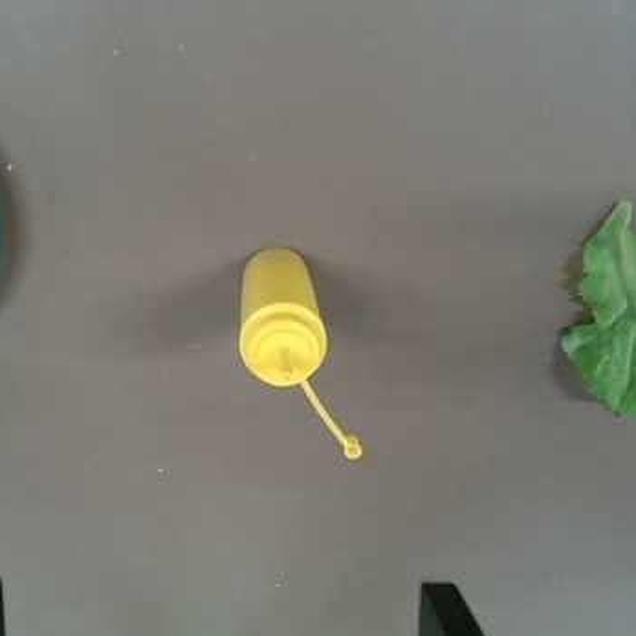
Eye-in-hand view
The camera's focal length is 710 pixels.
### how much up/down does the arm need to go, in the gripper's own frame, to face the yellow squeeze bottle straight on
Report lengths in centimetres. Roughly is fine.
up by 4 centimeters

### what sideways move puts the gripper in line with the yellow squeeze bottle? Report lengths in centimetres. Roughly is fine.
right by 2 centimeters

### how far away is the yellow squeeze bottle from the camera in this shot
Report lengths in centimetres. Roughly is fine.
~37 centimeters

